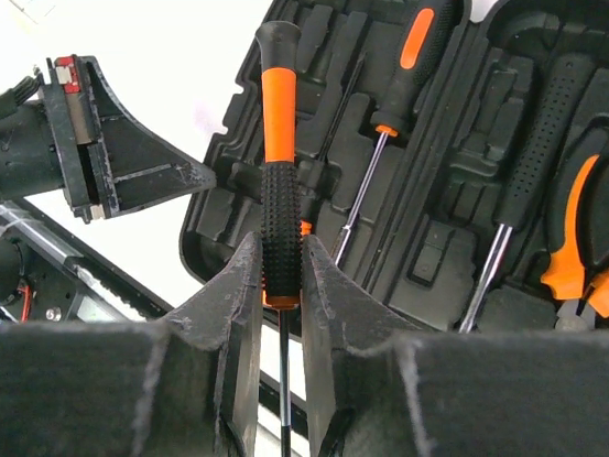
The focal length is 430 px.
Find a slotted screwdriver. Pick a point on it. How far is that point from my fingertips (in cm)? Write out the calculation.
Where the fingertips would meet: pixel (283, 240), depth ≈ 14.9 cm
Slotted screwdriver: pixel (425, 35), depth ≈ 26.5 cm
Forward = object depth - fingertip depth = 26.5 - 14.9 = 11.6 cm
Right of the fingertips ≈ 8.7 cm
Down from the fingertips ≈ -11.4 cm
Distance = sqrt(forward^2 + right^2 + down^2) = sqrt(11.6^2 + 8.7^2 + (-11.4)^2) = 18.4 cm
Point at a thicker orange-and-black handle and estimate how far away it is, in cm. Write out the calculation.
Pixel: (276, 37)
Edge pixels: (277, 21), (279, 309)
Size in the image = sqrt((279 - 277)^2 + (309 - 21)^2) = 288 px
Physical size ≈ 9.6 cm
Distance = focal length * physical size / size in the image = 430 * 9.6 / 288 = 14.3 cm
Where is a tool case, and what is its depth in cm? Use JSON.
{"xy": [425, 228], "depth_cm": 25.6}
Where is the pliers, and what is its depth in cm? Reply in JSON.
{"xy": [605, 297], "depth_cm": 21.4}
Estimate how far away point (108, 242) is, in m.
0.397
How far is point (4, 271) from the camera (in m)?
0.401
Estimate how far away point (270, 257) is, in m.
0.137
